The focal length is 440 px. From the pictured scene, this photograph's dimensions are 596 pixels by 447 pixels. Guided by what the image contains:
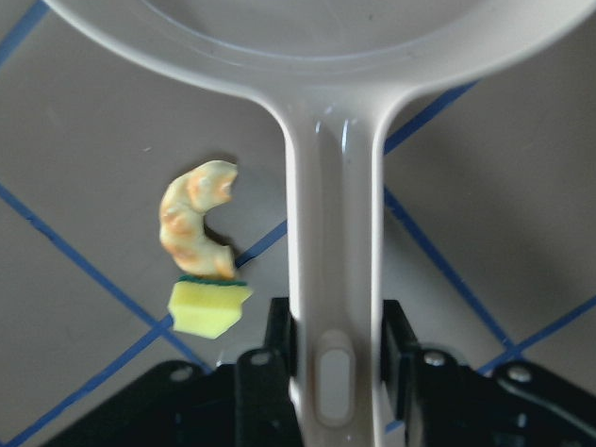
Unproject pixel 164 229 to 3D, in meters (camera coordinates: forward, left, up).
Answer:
(0.327, 0.100, -0.005)

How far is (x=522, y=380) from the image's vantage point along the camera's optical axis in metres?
0.099

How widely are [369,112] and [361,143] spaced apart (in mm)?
10

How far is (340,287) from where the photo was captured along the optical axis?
14.6cm

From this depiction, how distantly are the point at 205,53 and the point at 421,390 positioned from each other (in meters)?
0.134

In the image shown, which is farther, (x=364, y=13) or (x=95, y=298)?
(x=95, y=298)

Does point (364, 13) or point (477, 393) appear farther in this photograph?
point (364, 13)

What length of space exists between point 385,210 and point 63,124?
0.821 ft

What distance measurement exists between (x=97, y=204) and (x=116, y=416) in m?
0.284

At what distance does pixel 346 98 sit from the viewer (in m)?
0.142

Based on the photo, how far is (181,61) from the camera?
5.84 inches

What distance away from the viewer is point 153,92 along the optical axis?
31.3 cm

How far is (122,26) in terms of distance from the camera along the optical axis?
0.483 feet

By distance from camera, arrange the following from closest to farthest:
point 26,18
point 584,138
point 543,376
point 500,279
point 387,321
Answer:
point 543,376 < point 387,321 < point 26,18 < point 584,138 < point 500,279

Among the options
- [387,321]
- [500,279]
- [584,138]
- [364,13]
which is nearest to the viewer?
[387,321]

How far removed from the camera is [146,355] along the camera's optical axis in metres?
0.385

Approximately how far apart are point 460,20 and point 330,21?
0.161 ft

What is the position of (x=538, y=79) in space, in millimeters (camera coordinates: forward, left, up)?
(321, -178, 107)

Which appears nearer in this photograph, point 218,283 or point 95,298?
point 218,283

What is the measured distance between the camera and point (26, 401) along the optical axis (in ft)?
1.310

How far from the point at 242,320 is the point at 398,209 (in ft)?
0.528

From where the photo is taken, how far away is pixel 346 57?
0.168 meters

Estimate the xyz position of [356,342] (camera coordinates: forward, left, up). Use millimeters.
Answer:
(145, -20, -40)
